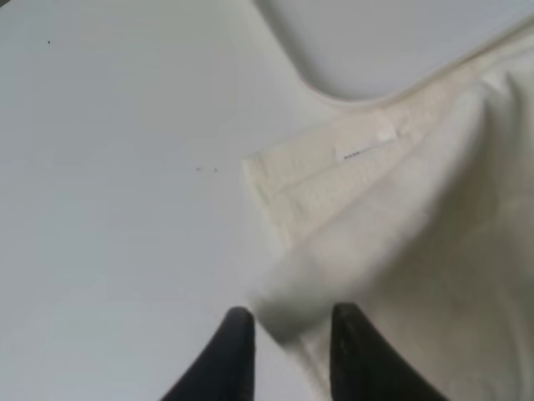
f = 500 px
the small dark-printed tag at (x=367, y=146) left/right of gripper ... right
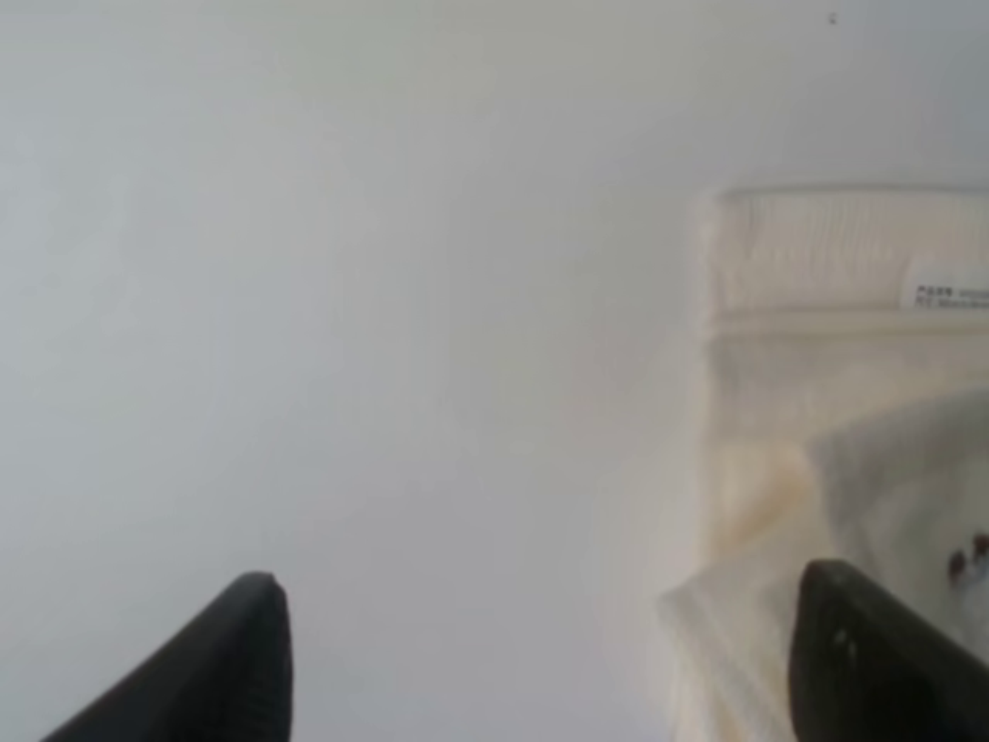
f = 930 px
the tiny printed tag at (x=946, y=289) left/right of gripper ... right
